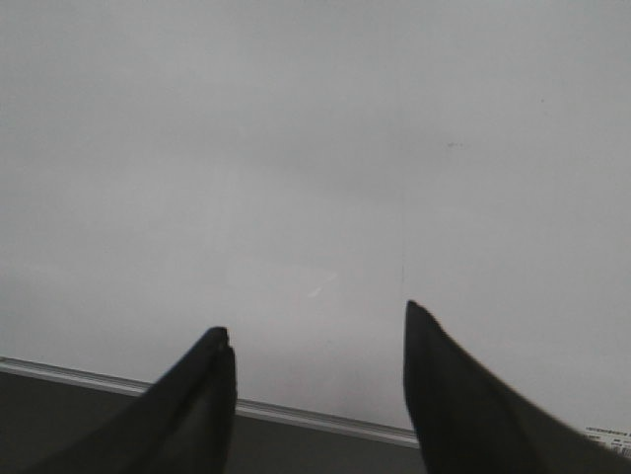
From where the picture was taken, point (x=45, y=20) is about 12.3in away.
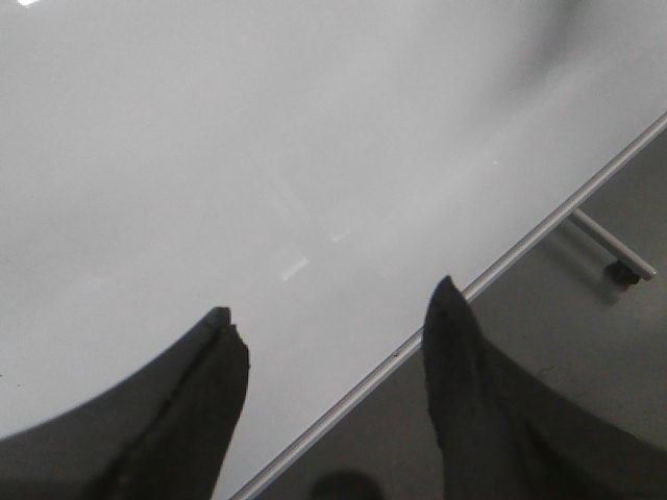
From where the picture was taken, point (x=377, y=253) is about 16.0in away.
